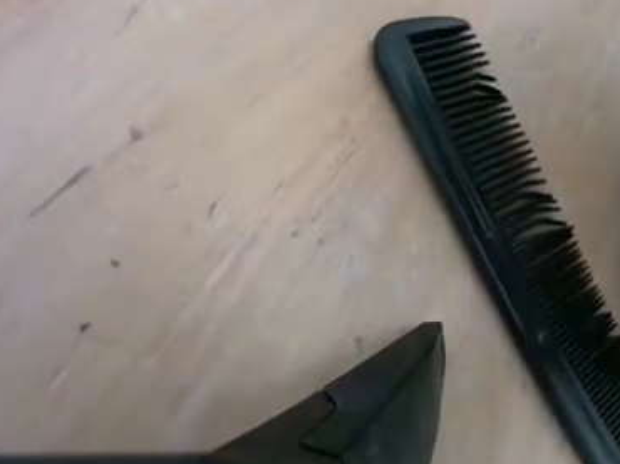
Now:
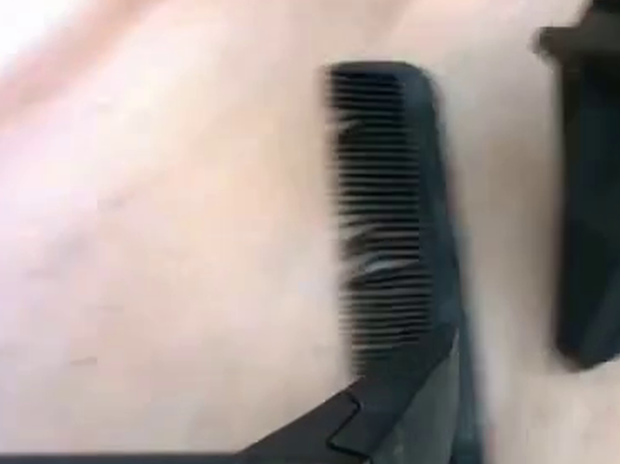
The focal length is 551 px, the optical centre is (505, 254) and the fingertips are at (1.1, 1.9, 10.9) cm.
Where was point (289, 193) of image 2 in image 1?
[340, 154]
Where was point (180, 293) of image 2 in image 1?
[205, 260]
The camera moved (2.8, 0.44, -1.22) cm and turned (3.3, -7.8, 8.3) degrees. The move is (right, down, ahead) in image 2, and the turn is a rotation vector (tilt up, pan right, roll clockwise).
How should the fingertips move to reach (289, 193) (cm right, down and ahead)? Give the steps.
Same point in image 1: (340, 154)
Lens distortion: small
Without the rotation = (340, 154) rotated by (-3.3, 7.8, -8.3) degrees = (410, 208)
Parallax in x = 410 - 289 = 121 px
Pixels from centre = 410 - 505 = -95 px
Depth = (focal length * move right - pixels from centre * move ahead) / parallax = (551 * 2.8 - (-95) * (-1.22)) / 121 = (1542.8 - 115.9) / 121 = 1426.9 / 121 = 11.8 cm
Right of the camera = (x - centre x) * depth / focal length = (289 - 505) * 11.8 / 551 = -4.6 cm
Down from the camera = (y - centre y) * depth / focal length = (193 - 254) * 11.8 / 551 = -1.3 cm
From the fingertips = (right, down, depth) - fingertips = (-4.6, -1.3, 11.8) - (1.1, 1.9, 10.9) = (-5.7, -3.2, 0.9) cm
Is that point where the fingertips would close? no
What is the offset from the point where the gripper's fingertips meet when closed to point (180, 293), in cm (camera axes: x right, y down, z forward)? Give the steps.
Same point in image 1: (205, 260)
Lens distortion: small
Without the rotation = (205, 260) rotated by (-3.3, 7.8, -8.3) degrees = (301, 326)
Parallax in x = 301 - 180 = 121 px
Pixels from centre = 301 - 505 = -204 px
Depth = (focal length * move right - pixels from centre * move ahead) / parallax = (551 * 2.8 - (-204) * (-1.22)) / 121 = (1542.8 - 248.88) / 121 = 1293.92 / 121 = 10.7 cm
Right of the camera = (x - centre x) * depth / focal length = (180 - 505) * 10.7 / 551 = -6.3 cm
Down from the camera = (y - centre y) * depth / focal length = (293 - 254) * 10.7 / 551 = 0.8 cm
From the fingertips = (right, down, depth) - fingertips = (-6.3, 0.8, 10.7) - (1.1, 1.9, 10.9) = (-7.4, -1.1, -0.2) cm
Is that point where the fingertips would close? no
